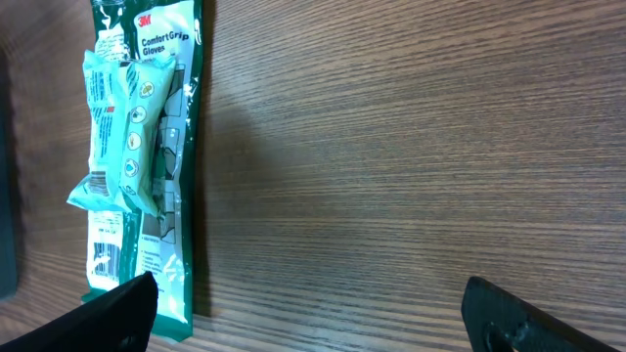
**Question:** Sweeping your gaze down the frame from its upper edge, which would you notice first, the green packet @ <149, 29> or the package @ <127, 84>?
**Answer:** the green packet

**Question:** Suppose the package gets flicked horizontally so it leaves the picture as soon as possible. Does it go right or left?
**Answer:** left

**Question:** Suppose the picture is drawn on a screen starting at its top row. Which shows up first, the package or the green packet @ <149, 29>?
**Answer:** the green packet

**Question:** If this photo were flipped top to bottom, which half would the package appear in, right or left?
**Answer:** left

